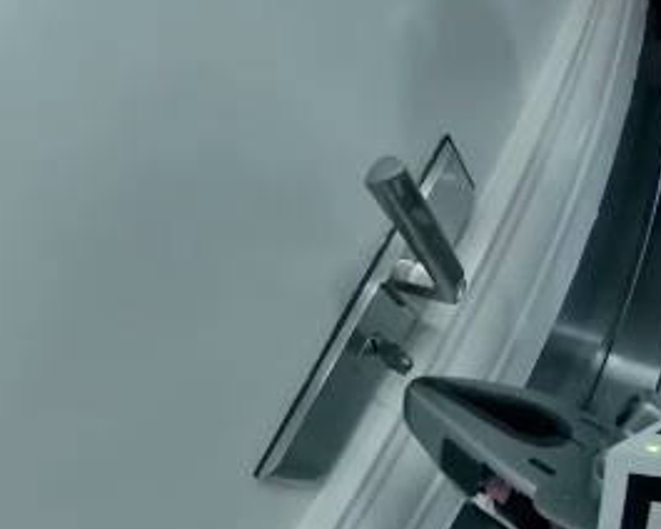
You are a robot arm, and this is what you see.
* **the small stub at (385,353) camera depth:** 31.1 centimeters
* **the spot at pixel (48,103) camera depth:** 15.6 centimeters
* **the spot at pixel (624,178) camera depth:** 68.1 centimeters
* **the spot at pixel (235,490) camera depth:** 24.2 centimeters
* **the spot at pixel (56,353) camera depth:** 16.4 centimeters
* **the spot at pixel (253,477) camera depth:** 25.2 centimeters
